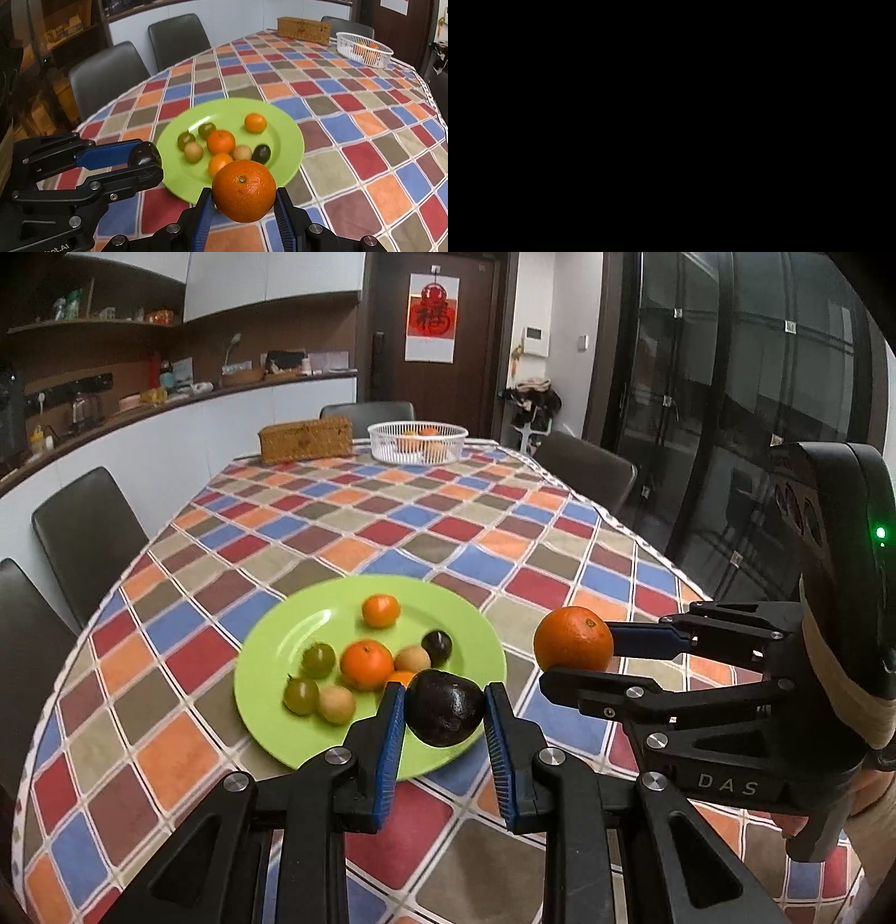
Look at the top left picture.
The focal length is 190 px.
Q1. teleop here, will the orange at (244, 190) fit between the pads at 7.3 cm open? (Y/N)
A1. Y

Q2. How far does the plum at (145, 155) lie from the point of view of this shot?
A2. It's about 11.8 cm away.

